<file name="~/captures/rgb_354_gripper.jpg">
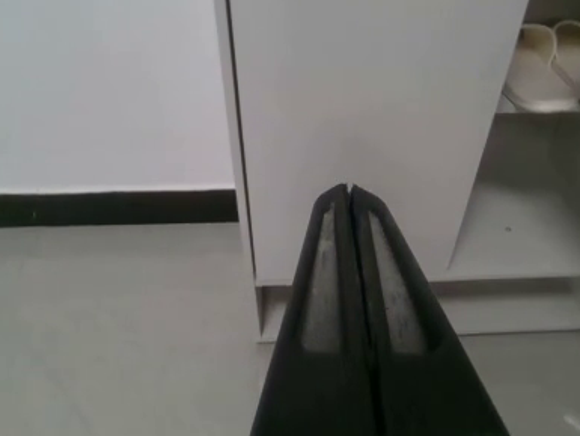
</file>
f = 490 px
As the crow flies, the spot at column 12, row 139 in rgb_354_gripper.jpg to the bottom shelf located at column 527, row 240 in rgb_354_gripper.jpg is 72 centimeters.
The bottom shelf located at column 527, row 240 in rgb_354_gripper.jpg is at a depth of 62 centimeters.
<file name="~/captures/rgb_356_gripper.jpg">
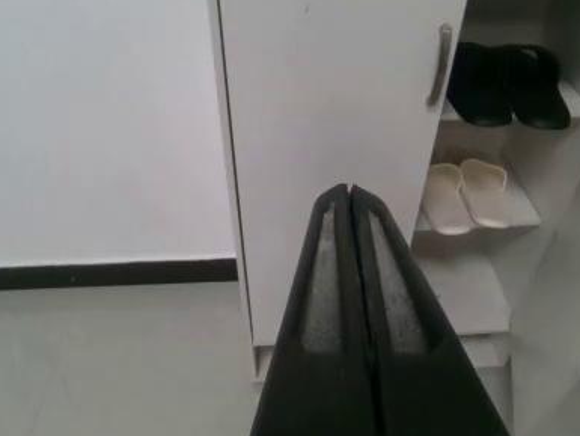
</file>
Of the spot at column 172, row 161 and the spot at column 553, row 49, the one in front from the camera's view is the spot at column 553, row 49.
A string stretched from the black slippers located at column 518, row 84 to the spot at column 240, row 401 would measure 67 centimeters.
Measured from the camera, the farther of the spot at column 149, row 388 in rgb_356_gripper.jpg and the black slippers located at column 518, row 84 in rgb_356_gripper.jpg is the spot at column 149, row 388 in rgb_356_gripper.jpg.
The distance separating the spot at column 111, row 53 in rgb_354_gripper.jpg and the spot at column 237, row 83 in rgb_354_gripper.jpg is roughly 33 centimeters.
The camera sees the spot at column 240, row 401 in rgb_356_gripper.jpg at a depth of 86 centimeters.
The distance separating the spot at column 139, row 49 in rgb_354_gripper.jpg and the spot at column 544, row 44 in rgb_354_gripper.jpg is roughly 48 centimeters.
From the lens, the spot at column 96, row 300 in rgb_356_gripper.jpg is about 101 centimeters away.
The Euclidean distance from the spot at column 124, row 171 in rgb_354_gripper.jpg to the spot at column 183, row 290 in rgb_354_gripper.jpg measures 20 centimeters.
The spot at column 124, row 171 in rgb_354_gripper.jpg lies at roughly 75 centimeters from the camera.
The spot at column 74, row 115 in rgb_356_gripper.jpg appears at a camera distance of 78 centimeters.
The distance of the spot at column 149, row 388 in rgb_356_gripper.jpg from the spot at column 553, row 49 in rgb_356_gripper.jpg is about 85 centimeters.
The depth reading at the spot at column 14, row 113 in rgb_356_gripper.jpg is 77 centimeters.
